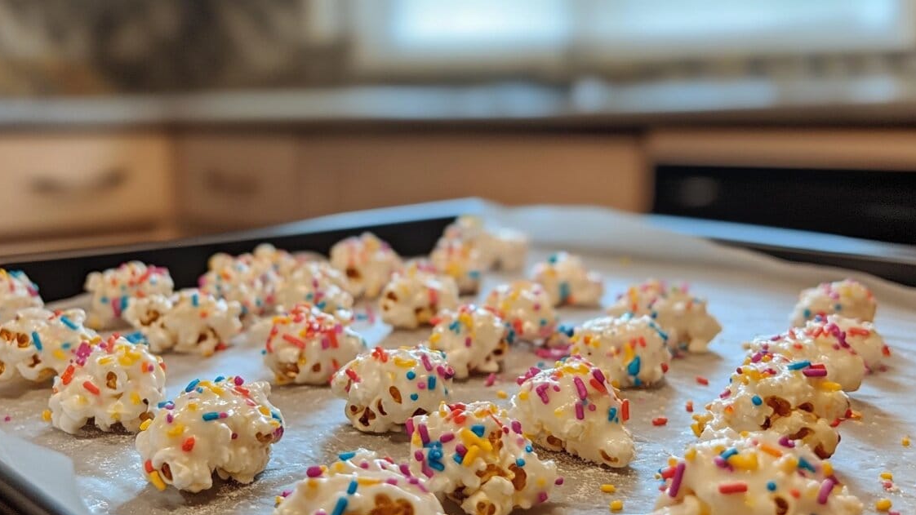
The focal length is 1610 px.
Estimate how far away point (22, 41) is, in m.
3.23
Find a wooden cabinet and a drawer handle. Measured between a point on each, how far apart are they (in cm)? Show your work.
Wooden cabinet: at (63, 184), depth ≈ 293.7 cm
Drawer handle: at (80, 184), depth ≈ 296.5 cm
Offset in the image plane ≈ 2.5 cm
Depth offset = 296.5 − 293.7 = 2.8 cm
Total distance = √(offset in the image plane² + depth offset²) = √(2.5² + 2.8²) = 3.8 cm
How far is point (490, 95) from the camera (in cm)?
298.5
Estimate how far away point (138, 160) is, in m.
3.11
